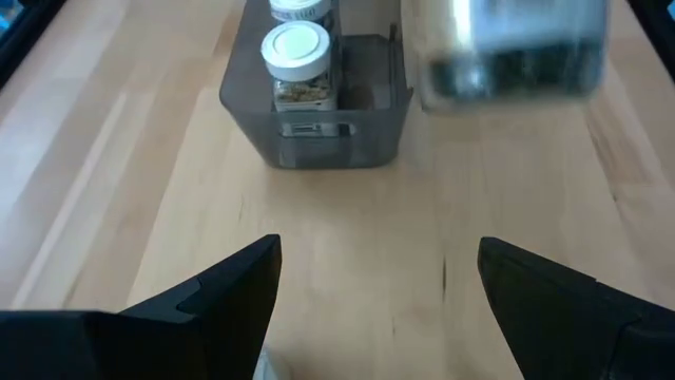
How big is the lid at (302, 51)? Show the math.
Physical size ≈ 4.3 cm
Endpoints: (262, 51), (329, 51)
Apparent size = 329 - 262 = 67 px
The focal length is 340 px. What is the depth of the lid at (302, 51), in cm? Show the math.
Depth = focal length × physical size / apparent size = 340 × 4.3 / 67 = 21.8 cm
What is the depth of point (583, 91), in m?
0.10
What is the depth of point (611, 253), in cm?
24.8
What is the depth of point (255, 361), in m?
0.09
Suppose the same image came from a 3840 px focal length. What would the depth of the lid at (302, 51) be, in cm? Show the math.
Depth = focal length × physical size / apparent size = 3840 × 4.3 / 67 = 246.4 cm
